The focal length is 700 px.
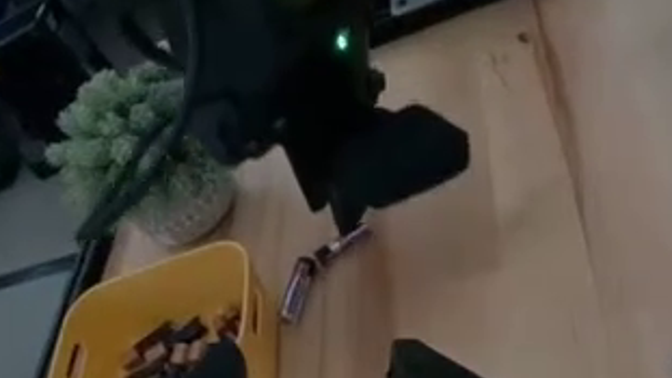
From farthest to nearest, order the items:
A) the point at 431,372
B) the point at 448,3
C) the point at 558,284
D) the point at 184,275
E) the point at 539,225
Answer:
the point at 448,3 → the point at 184,275 → the point at 539,225 → the point at 558,284 → the point at 431,372

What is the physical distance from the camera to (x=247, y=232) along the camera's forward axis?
54.9 cm

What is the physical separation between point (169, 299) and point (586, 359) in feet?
0.89

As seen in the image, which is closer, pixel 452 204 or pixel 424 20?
pixel 452 204

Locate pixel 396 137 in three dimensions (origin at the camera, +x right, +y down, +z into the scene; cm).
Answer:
(2.9, -2.5, 36.1)

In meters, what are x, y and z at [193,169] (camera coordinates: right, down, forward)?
(-0.105, -0.014, 0.506)

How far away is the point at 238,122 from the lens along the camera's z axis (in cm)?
34.7

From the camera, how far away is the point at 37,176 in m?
2.68

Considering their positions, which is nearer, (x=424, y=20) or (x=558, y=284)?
(x=558, y=284)

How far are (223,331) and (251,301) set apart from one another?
62 mm

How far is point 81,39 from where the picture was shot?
2.43 meters

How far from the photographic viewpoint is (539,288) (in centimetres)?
40.5

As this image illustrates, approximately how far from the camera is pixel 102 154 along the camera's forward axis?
0.49 meters

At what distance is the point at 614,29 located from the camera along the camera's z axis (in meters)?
0.52

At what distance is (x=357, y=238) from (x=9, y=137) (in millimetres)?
2512

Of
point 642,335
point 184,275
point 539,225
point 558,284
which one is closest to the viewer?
point 642,335

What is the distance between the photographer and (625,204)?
1.378ft

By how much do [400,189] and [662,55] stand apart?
0.23 m

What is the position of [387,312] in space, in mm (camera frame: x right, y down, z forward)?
(31, 77, 439)

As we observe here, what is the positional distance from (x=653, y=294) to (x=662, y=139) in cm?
10.9

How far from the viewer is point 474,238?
17.67 inches

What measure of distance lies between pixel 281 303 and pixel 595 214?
0.667 feet

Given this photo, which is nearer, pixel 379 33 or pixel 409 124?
pixel 409 124
